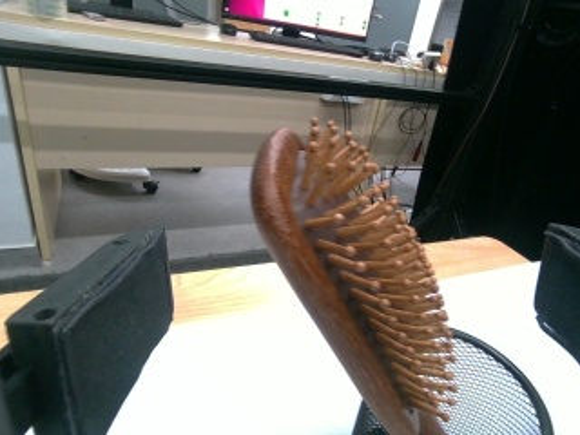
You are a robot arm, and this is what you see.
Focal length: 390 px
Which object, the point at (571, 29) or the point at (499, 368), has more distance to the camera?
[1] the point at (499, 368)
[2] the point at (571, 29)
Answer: 2
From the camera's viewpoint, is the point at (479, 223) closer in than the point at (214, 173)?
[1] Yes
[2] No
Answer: 1
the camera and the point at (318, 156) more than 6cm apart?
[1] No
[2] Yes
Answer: 2
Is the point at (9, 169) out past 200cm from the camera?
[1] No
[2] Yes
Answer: 1
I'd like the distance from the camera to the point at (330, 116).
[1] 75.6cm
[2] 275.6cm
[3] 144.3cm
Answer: 3
